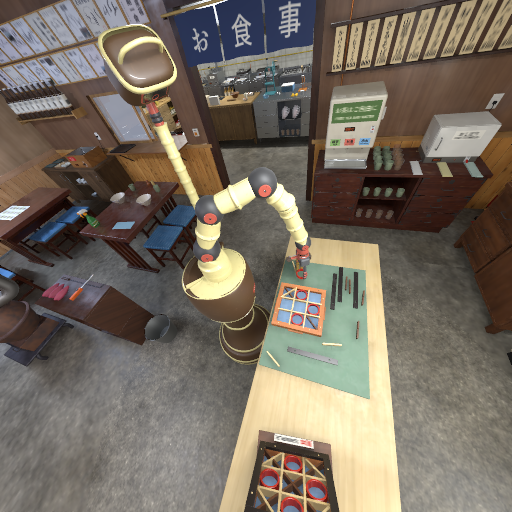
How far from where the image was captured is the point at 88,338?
2.190 metres

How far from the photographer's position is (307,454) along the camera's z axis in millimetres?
766

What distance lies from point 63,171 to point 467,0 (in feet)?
17.481

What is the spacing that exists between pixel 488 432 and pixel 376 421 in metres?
1.236

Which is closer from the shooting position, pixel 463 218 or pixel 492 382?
pixel 492 382

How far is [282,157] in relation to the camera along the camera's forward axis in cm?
408.2

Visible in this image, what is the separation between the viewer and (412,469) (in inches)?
49.41

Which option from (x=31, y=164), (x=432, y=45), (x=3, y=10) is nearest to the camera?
(x=432, y=45)

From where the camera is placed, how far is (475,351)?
5.181 feet

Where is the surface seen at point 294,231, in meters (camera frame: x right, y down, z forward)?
(0.174, -0.111, 0.884)

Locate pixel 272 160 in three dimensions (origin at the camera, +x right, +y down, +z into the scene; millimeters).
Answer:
(343, -1987, 4069)

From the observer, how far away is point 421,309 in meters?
1.837

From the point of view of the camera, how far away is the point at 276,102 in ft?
12.944

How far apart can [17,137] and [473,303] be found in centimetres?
679.5

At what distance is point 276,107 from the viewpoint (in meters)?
4.011

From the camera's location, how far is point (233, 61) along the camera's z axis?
222.55 inches

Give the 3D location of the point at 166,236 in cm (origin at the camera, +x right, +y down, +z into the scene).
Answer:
(-108.8, -23.7, 237.6)

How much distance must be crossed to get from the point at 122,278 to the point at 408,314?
3.367 metres

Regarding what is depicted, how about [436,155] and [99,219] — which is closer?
[436,155]

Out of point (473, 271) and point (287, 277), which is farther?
point (473, 271)

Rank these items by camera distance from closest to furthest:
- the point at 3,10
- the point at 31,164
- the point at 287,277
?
1. the point at 287,277
2. the point at 3,10
3. the point at 31,164

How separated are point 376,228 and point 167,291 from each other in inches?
108.98

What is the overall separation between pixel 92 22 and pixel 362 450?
164.26 inches
